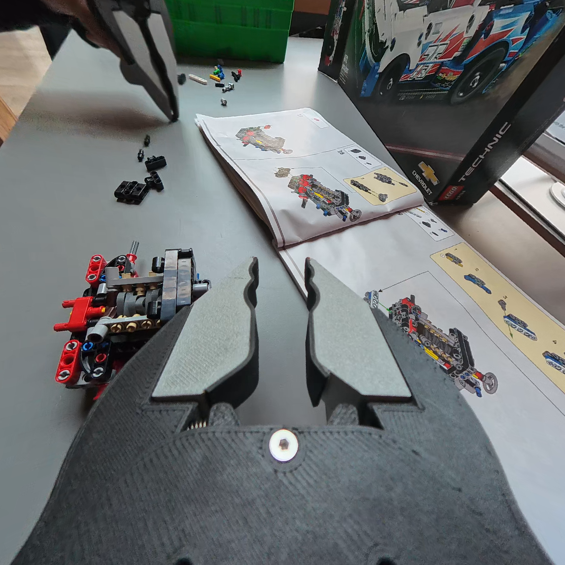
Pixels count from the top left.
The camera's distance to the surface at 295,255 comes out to 9 in.
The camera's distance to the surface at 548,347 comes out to 8 in.
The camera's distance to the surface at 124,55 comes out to 11 in.
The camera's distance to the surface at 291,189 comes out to 10 in.
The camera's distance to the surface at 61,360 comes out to 5 in.
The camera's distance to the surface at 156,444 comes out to 2 in.
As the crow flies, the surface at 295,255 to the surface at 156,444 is 7 in.
